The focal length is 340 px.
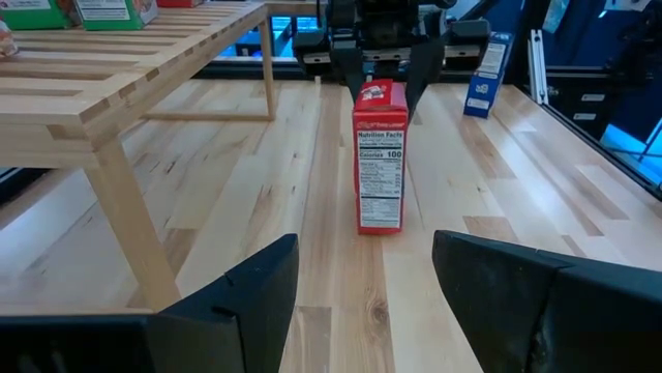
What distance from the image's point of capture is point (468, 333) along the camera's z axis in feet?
0.282

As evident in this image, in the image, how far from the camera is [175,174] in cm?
44.5

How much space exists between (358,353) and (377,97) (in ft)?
0.673

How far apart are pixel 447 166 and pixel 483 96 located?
0.192 m

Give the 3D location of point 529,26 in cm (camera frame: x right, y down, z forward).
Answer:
(38.8, -32.5, 65.9)

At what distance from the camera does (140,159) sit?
1.555 feet

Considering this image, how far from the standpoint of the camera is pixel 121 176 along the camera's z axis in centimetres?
17.5

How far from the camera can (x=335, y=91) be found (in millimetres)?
715

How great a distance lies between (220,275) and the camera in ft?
0.991

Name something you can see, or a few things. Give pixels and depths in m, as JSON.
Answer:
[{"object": "box", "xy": [380, 155], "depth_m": 0.282}]

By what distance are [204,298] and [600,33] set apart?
2975 millimetres

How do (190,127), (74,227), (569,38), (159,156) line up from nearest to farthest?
(74,227) → (159,156) → (190,127) → (569,38)

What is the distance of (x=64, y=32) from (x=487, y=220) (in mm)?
443

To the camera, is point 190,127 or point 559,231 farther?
point 190,127

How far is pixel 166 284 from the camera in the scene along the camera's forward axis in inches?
8.86

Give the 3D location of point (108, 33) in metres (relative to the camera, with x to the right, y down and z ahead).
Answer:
(-0.192, -0.133, 0.281)

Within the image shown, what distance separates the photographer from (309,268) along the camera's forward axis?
12.18 inches

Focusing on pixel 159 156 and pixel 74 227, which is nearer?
pixel 74 227
